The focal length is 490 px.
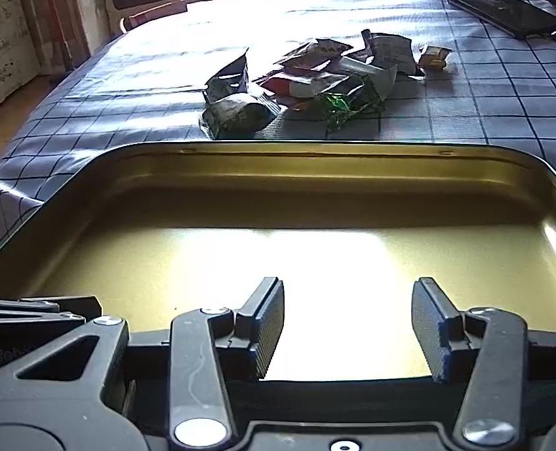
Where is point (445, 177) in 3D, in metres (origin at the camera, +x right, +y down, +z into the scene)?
(0.109, -0.031, 0.305)

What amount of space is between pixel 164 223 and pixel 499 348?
270mm

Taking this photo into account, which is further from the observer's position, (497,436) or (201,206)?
(201,206)

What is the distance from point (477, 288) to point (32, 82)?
3.079 metres

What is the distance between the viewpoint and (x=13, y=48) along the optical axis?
2507 mm

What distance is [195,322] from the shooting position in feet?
0.303

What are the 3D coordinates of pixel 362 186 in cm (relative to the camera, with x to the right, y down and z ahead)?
(5.6, -2.6, 31.9)

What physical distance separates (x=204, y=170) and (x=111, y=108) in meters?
0.211

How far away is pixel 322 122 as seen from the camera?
0.397 m

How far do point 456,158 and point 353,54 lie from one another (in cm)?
20.4

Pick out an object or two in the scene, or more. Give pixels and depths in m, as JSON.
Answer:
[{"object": "snack packets", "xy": [315, 82], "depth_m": 0.393}]

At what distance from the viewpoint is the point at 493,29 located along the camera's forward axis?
49.8cm

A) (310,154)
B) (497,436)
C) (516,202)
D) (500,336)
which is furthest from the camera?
(310,154)

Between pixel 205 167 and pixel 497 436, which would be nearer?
pixel 497 436

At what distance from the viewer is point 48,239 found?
0.953 ft

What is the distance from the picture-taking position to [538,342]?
8.1 centimetres

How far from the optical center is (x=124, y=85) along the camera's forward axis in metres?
0.535

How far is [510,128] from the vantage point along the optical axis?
0.343 metres
